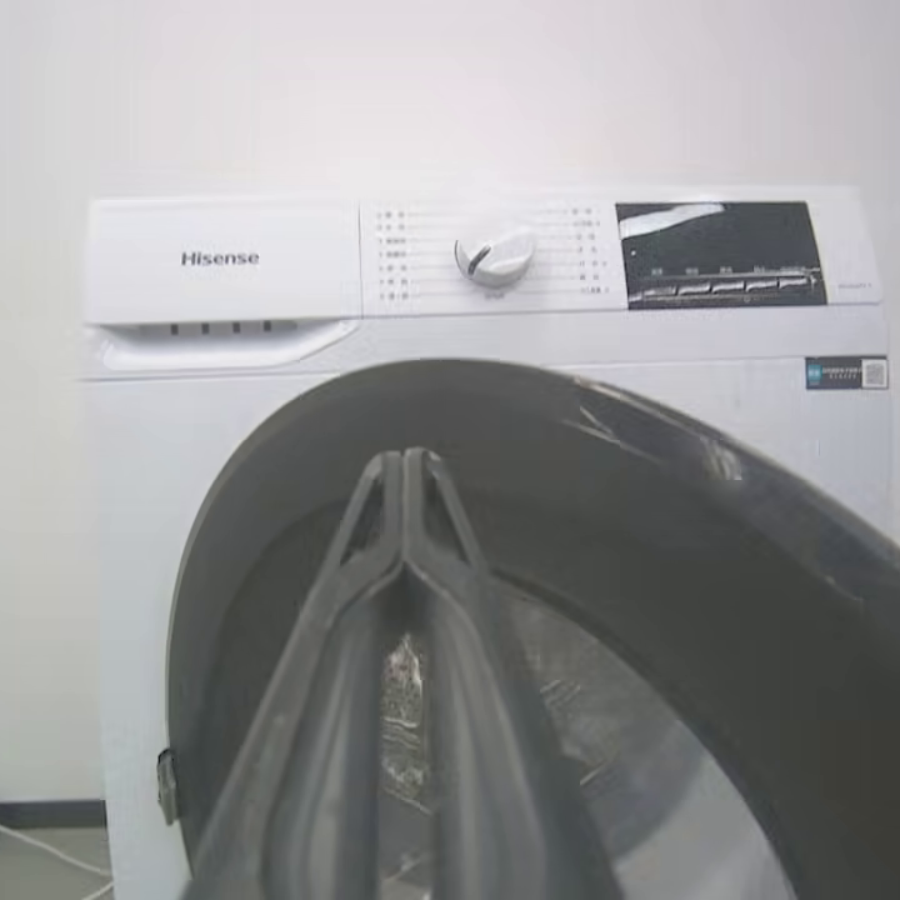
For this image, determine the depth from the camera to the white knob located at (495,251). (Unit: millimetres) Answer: It's 427 mm away.
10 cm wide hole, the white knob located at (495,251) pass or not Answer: Yes.
